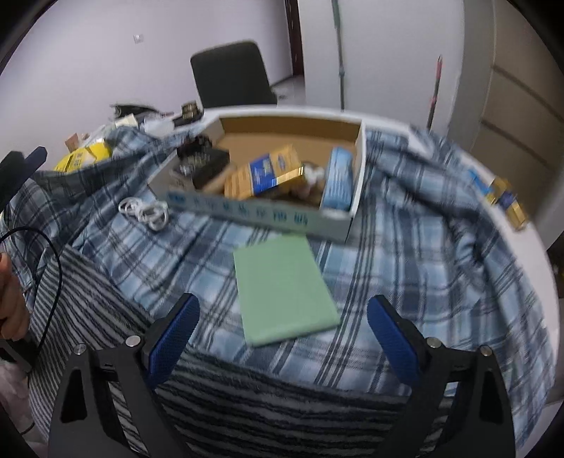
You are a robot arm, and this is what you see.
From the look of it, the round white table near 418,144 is 30.1 cm from the camera.
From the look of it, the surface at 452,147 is 27.0 cm from the camera.
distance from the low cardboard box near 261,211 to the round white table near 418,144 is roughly 31.3 cm
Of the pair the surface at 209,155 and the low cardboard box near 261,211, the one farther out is the surface at 209,155.
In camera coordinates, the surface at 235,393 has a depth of 10.0 cm.
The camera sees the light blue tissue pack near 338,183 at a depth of 17.8 cm.
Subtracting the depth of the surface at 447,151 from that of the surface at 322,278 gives -9.0 cm.
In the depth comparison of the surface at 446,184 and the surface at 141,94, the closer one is the surface at 446,184.
